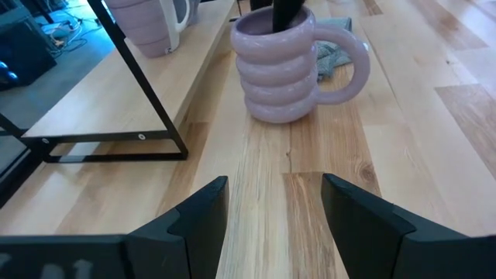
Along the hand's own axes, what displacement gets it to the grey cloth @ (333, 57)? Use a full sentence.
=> In gripper coordinates, the offset from the fingertips to the grey cloth @ (333, 57) is 0.106 metres to the right, 0.047 metres up and 0.275 metres forward.
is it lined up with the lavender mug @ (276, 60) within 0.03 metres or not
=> No.
